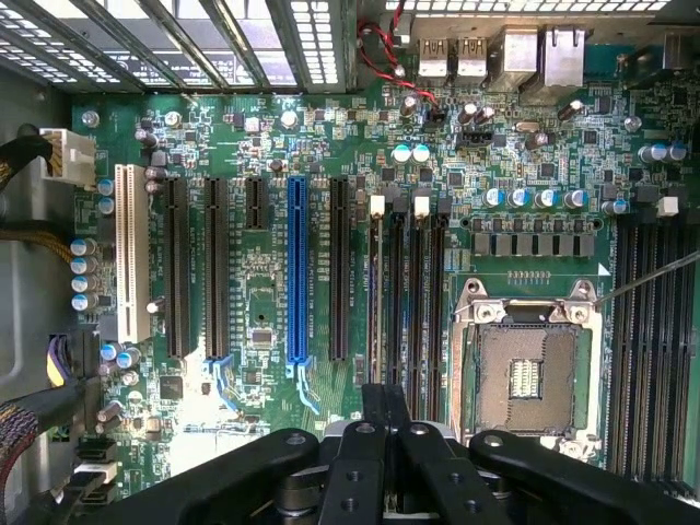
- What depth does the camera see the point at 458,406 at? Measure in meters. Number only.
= 0.219
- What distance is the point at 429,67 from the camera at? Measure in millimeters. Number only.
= 195
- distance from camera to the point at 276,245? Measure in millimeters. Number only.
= 218
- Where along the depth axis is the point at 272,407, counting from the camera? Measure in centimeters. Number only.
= 22.2
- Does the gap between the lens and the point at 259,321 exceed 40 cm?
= No
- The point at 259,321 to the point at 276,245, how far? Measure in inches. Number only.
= 1.6
